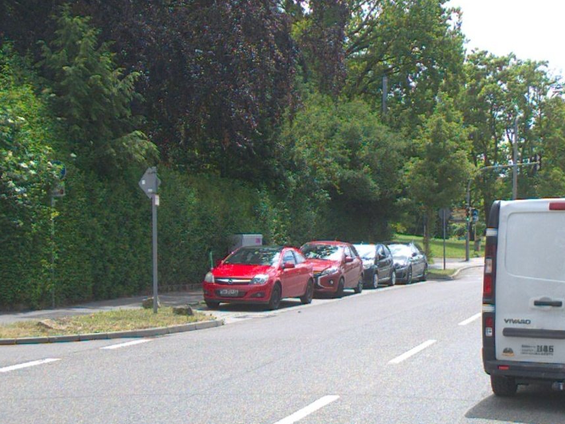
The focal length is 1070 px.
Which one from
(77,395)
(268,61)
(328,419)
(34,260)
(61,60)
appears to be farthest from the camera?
(268,61)

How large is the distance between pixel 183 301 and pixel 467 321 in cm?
846

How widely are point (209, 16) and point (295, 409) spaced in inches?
861

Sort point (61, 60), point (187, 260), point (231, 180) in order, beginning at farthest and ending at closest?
point (231, 180)
point (187, 260)
point (61, 60)

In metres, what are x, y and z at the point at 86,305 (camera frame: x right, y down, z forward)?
(-4.48, 2.04, 24.56)

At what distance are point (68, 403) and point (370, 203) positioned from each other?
3751cm

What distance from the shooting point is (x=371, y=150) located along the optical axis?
148 ft

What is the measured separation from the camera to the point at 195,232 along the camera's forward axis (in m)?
30.8

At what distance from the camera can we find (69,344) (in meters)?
17.0

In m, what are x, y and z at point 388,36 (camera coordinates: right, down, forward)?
(5.41, -8.44, 54.11)

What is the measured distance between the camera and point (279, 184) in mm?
39094

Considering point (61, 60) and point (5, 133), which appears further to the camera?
point (61, 60)

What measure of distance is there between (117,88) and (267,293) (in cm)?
590

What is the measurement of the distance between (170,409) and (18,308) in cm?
1333

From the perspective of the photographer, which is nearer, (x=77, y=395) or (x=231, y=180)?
(x=77, y=395)

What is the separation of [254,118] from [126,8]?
26.0 feet

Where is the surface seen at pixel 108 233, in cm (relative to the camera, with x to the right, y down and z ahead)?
(-413, 48, 2565)

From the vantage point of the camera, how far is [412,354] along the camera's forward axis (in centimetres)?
1403

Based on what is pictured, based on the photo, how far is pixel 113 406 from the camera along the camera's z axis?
10002 mm

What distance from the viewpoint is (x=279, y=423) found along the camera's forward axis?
8.79 meters

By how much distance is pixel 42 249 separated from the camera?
22815 mm

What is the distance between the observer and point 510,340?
9683mm
